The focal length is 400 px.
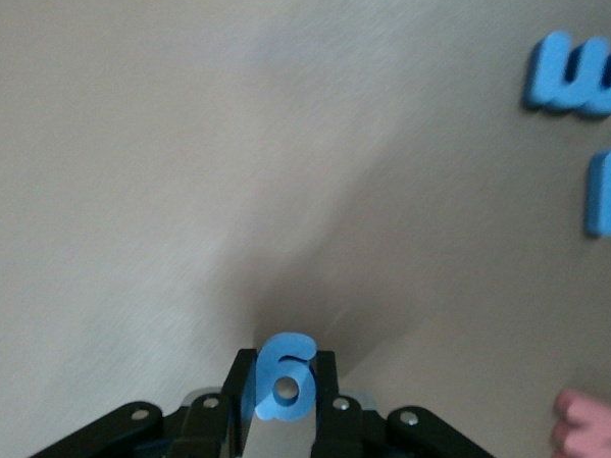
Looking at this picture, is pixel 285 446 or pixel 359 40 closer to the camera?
pixel 359 40

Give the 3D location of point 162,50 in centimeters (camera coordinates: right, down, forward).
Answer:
(-5.5, -6.8, 15.2)

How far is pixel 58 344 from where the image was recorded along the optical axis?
6.59 inches

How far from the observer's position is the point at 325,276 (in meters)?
0.160

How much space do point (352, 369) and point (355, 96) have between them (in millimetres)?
111

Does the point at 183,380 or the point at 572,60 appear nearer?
the point at 572,60

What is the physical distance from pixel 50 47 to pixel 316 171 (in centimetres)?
11.3

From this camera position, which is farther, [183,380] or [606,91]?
[183,380]

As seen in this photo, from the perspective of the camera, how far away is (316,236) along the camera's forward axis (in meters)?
0.158

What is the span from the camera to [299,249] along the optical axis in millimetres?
159

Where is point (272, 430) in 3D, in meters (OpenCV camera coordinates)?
(-0.014, 0.087, 0.169)

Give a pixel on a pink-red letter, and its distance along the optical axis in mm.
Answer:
(593, 434), 158 mm

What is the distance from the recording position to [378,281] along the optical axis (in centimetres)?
16.0

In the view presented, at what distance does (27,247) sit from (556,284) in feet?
0.713

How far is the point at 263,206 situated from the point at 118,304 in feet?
0.242

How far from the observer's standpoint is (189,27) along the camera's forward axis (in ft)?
0.494

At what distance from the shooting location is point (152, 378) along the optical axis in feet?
0.550

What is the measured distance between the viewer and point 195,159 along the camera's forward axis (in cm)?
15.6
